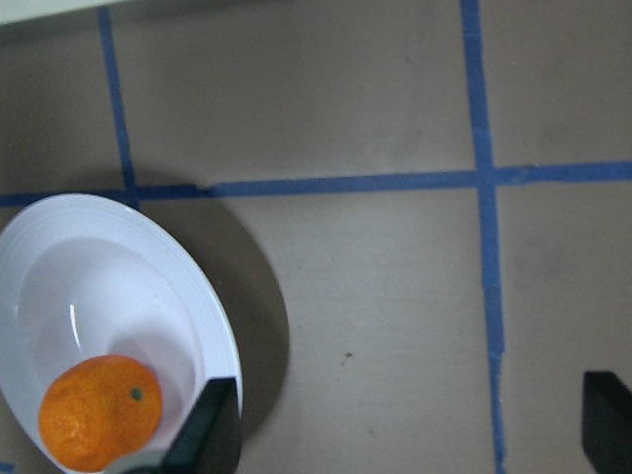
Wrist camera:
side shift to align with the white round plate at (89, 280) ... Left 8.4 in
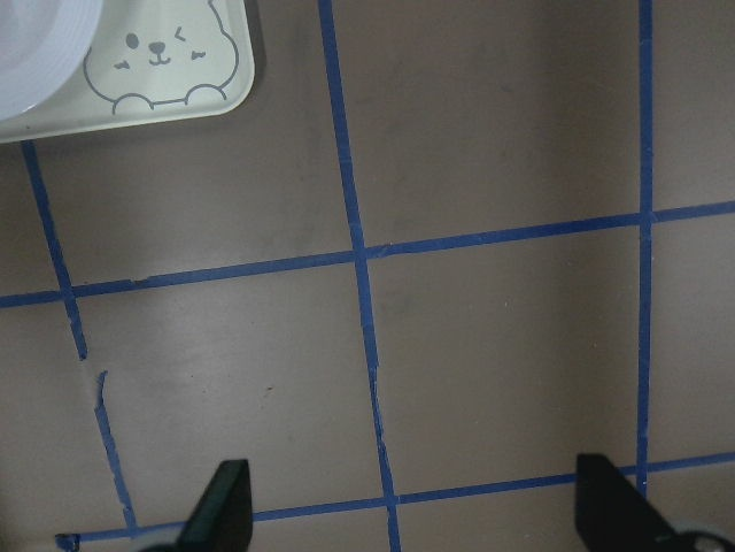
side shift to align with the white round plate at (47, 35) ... Left 9.6 in
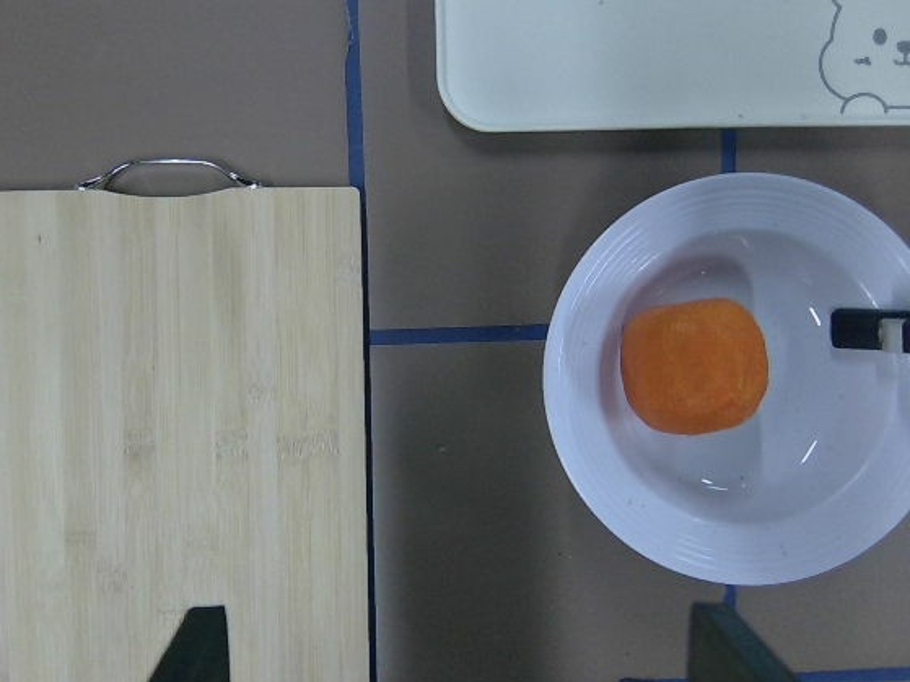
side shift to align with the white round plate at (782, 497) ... Right 9.5 in
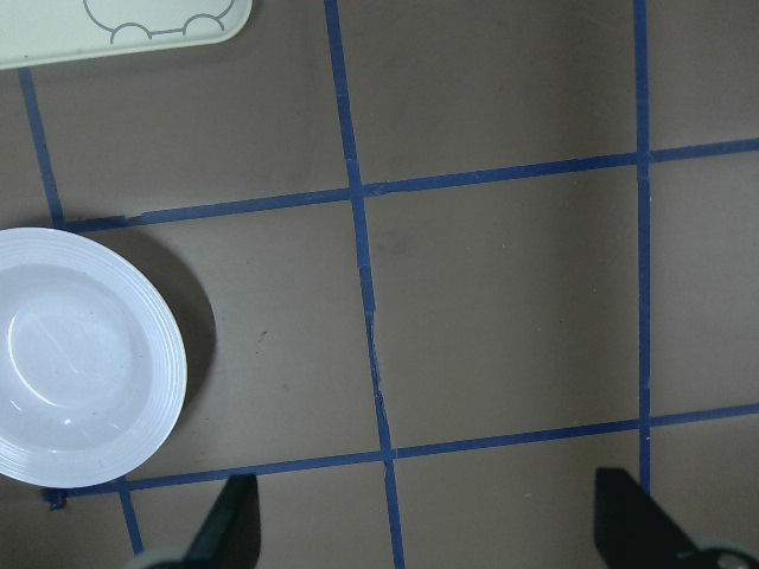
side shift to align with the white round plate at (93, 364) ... Left 10.3 in
